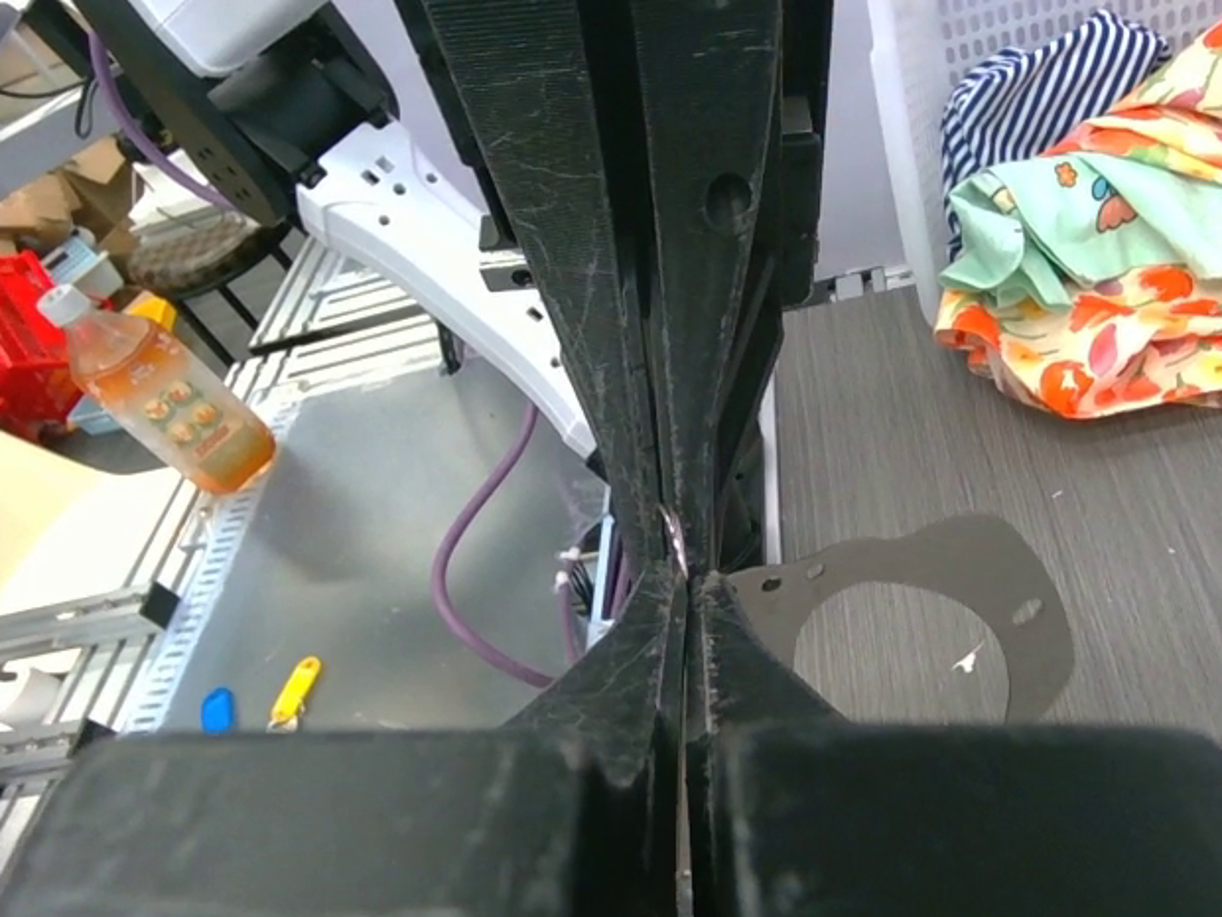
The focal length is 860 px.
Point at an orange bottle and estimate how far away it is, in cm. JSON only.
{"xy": [138, 369], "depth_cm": 65.6}
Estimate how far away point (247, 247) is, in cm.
144.0
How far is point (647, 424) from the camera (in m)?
0.151
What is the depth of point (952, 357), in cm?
59.7
